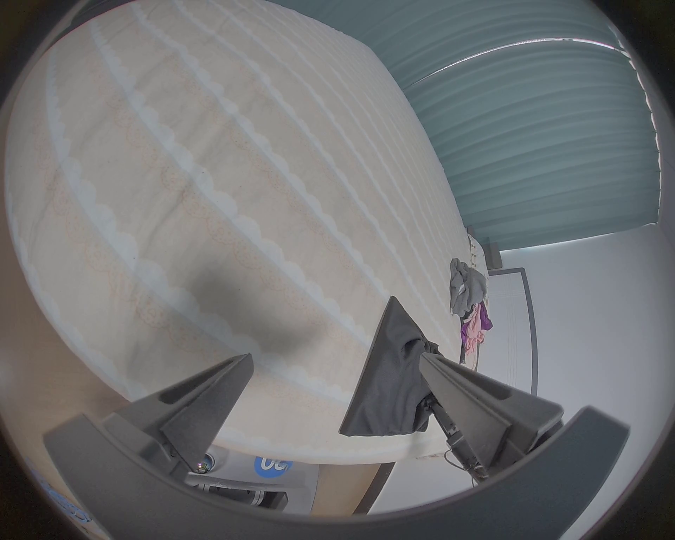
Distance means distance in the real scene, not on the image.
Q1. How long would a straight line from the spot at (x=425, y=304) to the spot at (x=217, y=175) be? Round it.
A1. About 43 centimeters.

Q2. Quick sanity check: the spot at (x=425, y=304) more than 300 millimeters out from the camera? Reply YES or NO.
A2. YES.

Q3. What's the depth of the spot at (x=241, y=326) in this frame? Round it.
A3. About 13 centimeters.

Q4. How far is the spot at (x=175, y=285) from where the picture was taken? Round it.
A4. About 10 centimeters.

